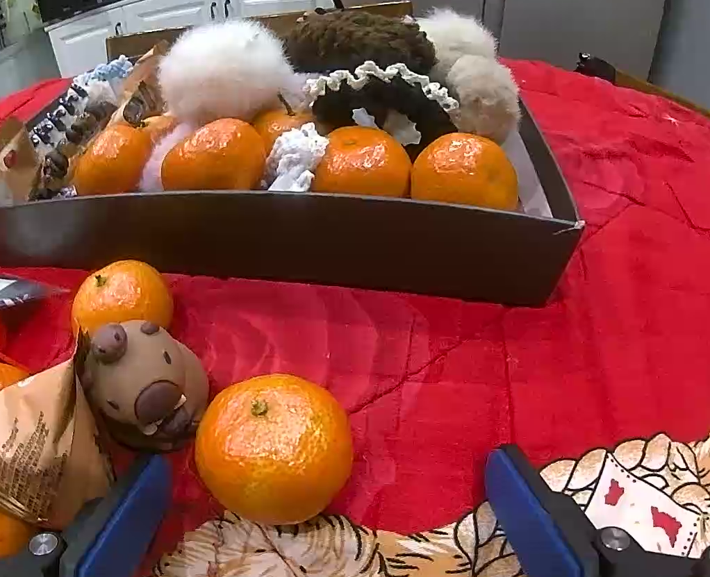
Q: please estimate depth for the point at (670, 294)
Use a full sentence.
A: The z-distance from the camera to the point at (670, 294) is 15.7 centimeters.
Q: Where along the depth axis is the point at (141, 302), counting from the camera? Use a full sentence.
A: The point at (141, 302) is at a depth of 12.5 centimeters.
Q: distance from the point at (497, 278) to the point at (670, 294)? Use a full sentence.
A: distance from the point at (497, 278) to the point at (670, 294) is roughly 9.5 centimeters
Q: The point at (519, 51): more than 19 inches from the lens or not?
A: yes
